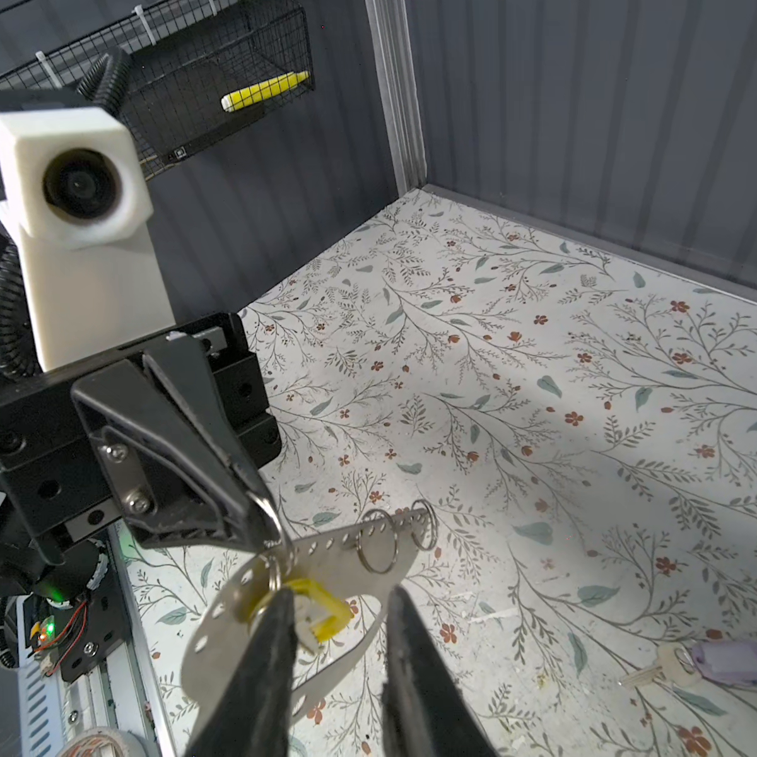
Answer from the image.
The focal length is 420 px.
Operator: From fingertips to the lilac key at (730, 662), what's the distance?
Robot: Distance from the fingertips to the lilac key at (730, 662): 36.1 cm.
